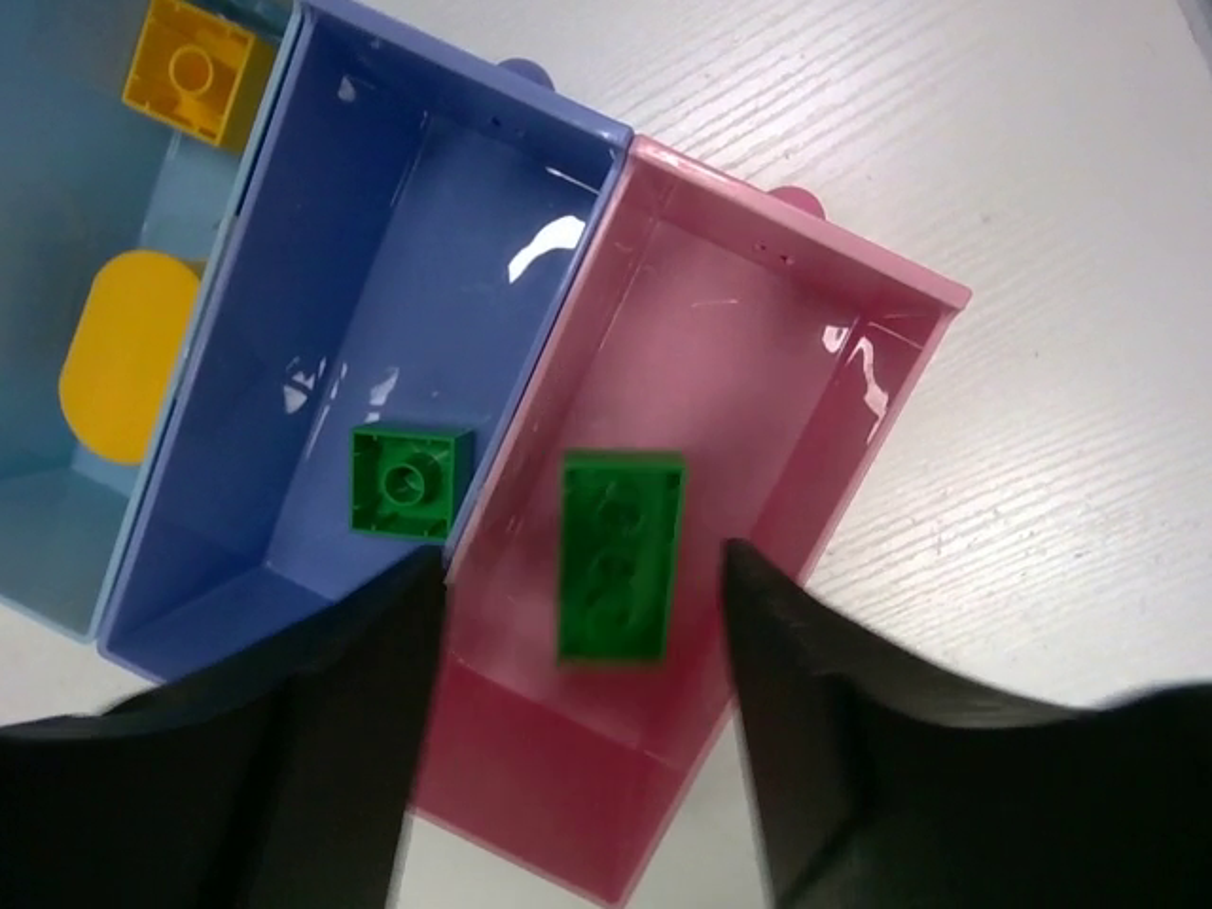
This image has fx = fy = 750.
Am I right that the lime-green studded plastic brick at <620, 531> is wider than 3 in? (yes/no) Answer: No.
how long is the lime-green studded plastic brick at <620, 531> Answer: 2.3 in.
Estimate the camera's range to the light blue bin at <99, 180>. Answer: 8.4 in.
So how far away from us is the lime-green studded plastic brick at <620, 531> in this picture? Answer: 8.1 in.
